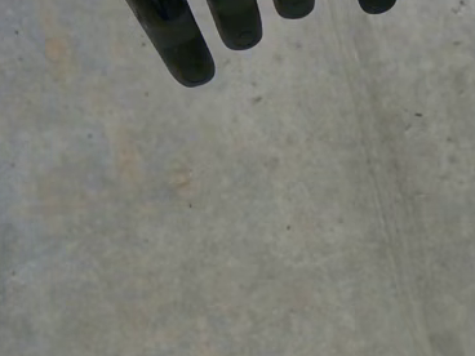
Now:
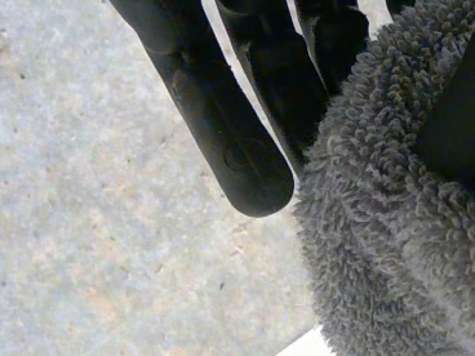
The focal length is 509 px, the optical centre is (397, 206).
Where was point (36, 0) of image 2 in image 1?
[220, 155]
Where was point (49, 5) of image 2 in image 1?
[227, 160]
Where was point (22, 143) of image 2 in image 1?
[171, 254]
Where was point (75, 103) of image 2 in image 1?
[218, 234]
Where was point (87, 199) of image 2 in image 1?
[200, 308]
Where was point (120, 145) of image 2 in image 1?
[239, 273]
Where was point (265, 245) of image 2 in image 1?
out of view
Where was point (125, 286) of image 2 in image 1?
out of view
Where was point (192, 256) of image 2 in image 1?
out of view
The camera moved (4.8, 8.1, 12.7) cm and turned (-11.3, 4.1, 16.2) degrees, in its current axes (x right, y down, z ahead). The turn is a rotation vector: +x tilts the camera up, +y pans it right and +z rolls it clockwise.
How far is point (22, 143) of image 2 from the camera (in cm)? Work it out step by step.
Same point in image 1: (171, 254)
Lens distortion: too large to triangulate
Depth by eye ≈ 47.8 cm
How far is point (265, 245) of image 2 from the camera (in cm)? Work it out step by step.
Same point in image 1: out of view, so can't triangulate
Depth by eye ≈ 56.0 cm
